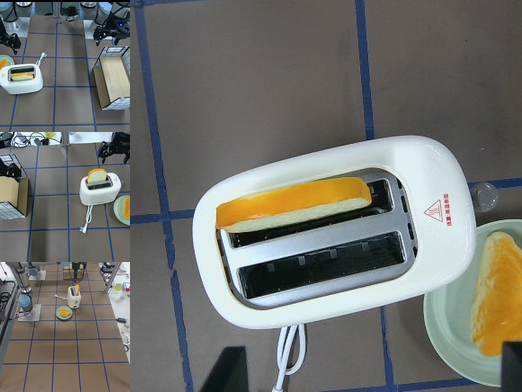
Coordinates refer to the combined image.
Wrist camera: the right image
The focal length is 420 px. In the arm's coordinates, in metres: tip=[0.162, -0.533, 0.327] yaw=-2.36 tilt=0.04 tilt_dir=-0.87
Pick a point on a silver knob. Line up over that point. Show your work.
Silver knob: at (486, 194)
Going straight down, the gripper lands at: (355, 259)
Offset right in the image ~ 0.109 m
Offset up in the image ~ 0.053 m
Image right, in the arm's axes = (cos(yaw), sin(yaw)) = (cos(-2.36), sin(-2.36)) = (-0.710, -0.704)
Image up, in the arm's axes = (-sin(yaw), cos(yaw)) = (0.704, -0.710)
Move = offset right * image right + offset up * image up = 0.109 * (-0.710, -0.704) + 0.053 * (0.704, -0.710) = (-0.040, -0.114) m
New position = tip + move = (0.162, -0.533) + (-0.040, -0.114) = (0.122, -0.647) m
Distance to move = sqrt((-0.040)**2 + (-0.114)**2) = 0.121 m
Lined up to begin with (within 0.02 m)? 0.121 >= 0.02, so no
